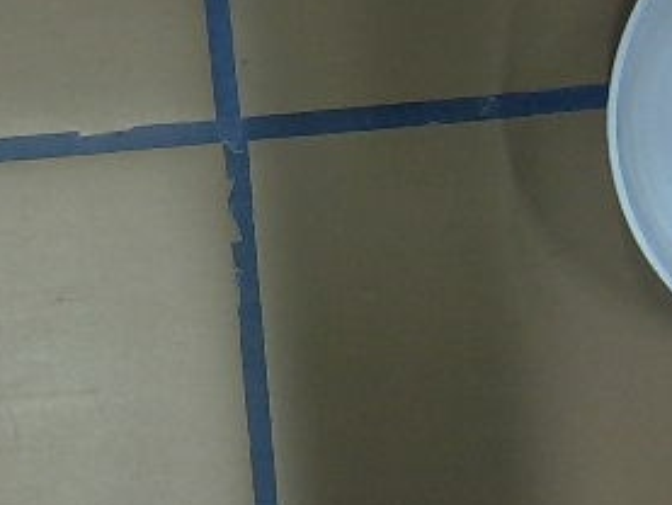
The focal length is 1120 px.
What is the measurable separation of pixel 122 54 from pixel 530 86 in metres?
0.167

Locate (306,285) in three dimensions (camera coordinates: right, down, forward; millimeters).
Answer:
(-12, 14, 473)

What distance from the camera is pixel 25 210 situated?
1.503 feet

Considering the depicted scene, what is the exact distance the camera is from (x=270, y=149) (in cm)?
46.2

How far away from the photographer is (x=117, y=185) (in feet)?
1.507

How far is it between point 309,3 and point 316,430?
0.587 ft

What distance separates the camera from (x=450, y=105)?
1.525ft

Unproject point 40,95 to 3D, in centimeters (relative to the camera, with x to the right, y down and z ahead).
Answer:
(-12.1, -6.4, 45.0)

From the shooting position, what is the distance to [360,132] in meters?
0.464

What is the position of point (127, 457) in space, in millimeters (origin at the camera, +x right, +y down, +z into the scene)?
(-89, 87, 480)

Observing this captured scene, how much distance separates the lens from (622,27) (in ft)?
1.527

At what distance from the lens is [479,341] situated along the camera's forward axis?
1.585 feet

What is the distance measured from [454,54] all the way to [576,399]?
154mm

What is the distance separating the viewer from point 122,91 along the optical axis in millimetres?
453

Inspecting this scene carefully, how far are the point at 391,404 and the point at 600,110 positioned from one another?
0.149 metres

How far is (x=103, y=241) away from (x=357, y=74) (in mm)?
126

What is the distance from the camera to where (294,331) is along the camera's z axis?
47.6cm

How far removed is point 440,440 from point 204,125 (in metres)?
0.166
